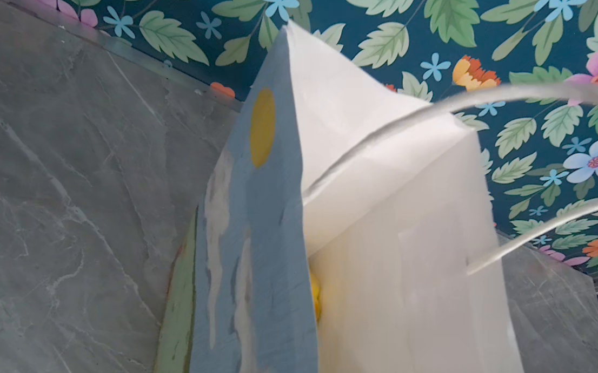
As the crow flies, the surface at <206, 212> to the surface at <280, 258> is 0.128 meters.
The depth of the surface at <280, 258> is 0.131 meters.
In the real scene, the surface at <41, 7> and the surface at <95, 89> are separated by 0.115 meters, point to point.
